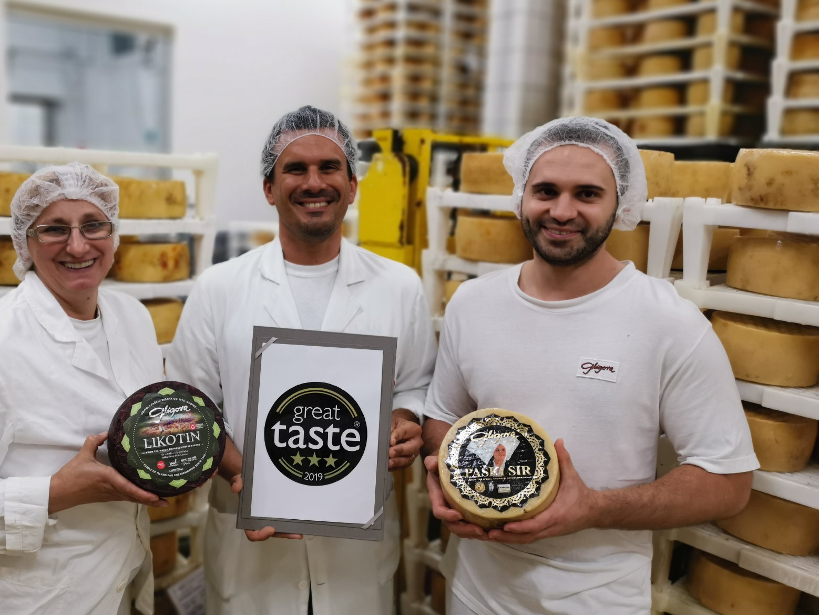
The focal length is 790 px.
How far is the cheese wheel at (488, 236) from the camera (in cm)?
166.0
